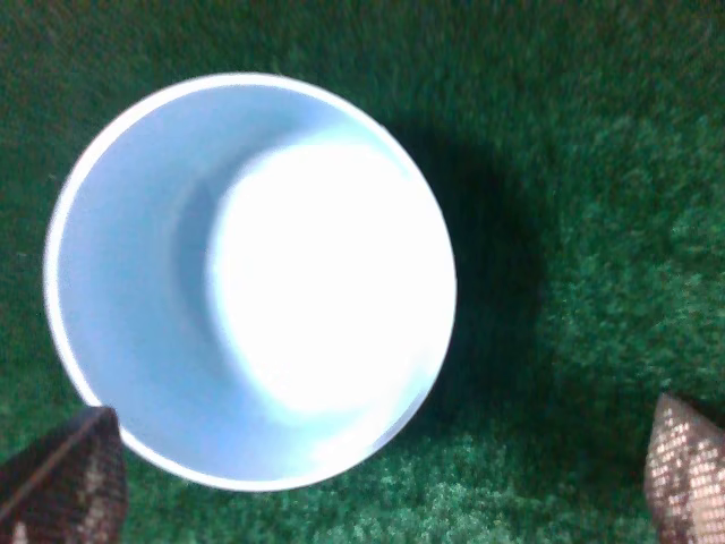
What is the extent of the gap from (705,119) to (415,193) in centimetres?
10.5

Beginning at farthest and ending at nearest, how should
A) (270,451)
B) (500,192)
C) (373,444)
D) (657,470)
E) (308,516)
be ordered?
(308,516), (500,192), (270,451), (373,444), (657,470)

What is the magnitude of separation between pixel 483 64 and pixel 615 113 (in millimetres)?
46

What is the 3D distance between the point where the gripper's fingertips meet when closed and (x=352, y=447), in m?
0.075

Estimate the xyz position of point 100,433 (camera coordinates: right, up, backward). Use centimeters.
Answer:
(-4.0, -2.4, -10.5)

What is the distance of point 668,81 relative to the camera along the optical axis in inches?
8.59

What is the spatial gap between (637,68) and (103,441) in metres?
0.194

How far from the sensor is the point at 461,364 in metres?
0.237

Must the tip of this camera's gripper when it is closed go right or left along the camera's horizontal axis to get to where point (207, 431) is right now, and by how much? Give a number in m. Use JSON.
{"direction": "left", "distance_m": 0.051}

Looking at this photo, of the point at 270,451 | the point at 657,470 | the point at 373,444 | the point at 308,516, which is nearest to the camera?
the point at 657,470

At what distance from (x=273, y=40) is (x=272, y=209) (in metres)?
0.057

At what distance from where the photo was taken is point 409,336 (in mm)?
231

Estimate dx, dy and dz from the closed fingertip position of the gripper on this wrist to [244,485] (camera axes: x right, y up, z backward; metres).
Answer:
(-0.037, -0.027, -0.069)

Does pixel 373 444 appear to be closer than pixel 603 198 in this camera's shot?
Yes

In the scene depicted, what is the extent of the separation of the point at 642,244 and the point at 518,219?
0.132 ft

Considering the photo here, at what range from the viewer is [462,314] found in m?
0.235

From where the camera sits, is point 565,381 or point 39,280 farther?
point 39,280

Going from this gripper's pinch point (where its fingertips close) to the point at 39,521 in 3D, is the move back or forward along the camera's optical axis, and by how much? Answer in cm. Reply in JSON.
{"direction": "back", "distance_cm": 3.2}

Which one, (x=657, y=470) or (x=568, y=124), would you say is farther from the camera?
(x=568, y=124)

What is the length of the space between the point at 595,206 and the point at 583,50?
0.164ft

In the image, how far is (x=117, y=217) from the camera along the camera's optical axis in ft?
0.681

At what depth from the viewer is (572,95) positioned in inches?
8.77

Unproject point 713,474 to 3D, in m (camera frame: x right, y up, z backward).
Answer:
(0.050, -0.028, -0.098)

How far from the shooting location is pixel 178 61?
0.241 metres

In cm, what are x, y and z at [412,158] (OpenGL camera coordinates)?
(1.8, 4.0, -23.3)

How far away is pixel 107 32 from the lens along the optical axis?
243 mm

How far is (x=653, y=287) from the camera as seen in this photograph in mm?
225
